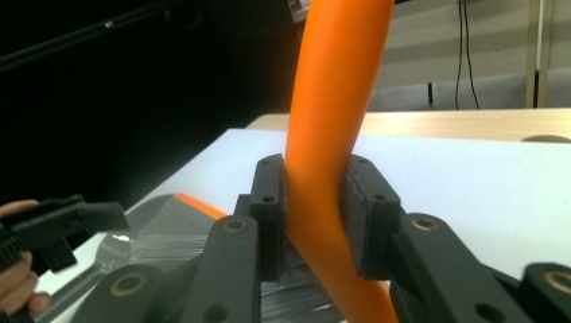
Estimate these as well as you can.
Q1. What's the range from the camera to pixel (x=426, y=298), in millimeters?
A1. Estimated at 53 millimeters.

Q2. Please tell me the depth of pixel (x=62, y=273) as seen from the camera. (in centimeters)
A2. About 43.2 centimeters from the camera.

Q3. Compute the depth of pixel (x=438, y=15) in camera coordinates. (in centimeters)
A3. The depth is 118.6 centimeters.

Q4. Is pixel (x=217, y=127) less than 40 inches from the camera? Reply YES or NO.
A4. NO

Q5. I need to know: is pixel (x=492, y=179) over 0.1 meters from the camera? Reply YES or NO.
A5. YES

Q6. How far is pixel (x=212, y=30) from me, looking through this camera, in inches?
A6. About 53.1 inches from the camera.

